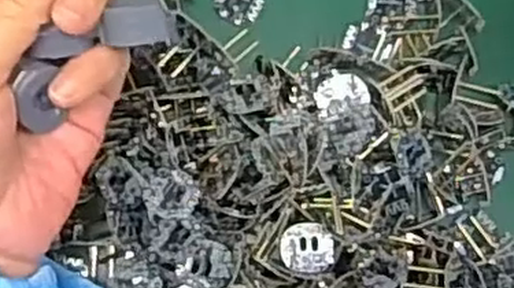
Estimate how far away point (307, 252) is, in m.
0.361
